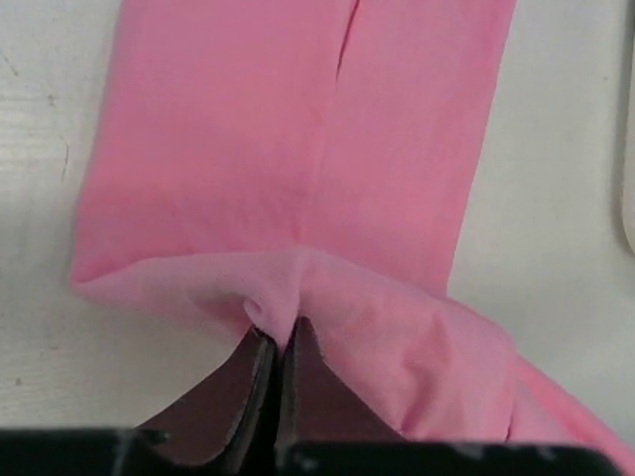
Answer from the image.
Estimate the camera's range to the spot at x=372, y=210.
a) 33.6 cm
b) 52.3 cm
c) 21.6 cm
a
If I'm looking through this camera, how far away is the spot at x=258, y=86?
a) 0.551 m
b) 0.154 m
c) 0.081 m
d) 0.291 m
d
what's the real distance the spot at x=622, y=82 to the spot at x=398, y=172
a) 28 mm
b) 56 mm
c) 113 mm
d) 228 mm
d
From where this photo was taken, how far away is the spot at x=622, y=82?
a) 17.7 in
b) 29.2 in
a
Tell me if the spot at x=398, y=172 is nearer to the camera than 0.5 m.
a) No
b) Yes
b
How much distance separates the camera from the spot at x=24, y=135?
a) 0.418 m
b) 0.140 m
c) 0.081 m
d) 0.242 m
d
